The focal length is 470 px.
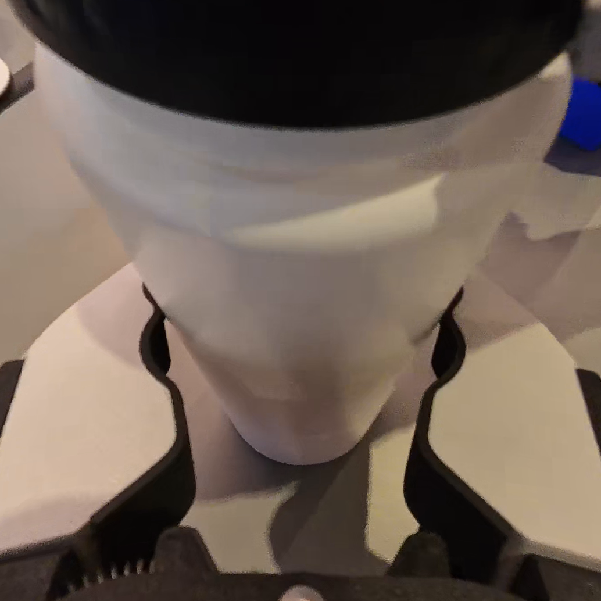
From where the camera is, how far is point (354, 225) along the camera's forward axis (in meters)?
0.054

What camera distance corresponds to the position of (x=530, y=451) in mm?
73

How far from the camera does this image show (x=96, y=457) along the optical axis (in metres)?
0.071

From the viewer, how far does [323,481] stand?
209 mm

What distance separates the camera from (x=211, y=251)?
6.0 cm

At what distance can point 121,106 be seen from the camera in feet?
0.169

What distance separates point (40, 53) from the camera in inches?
2.36

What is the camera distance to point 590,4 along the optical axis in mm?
37
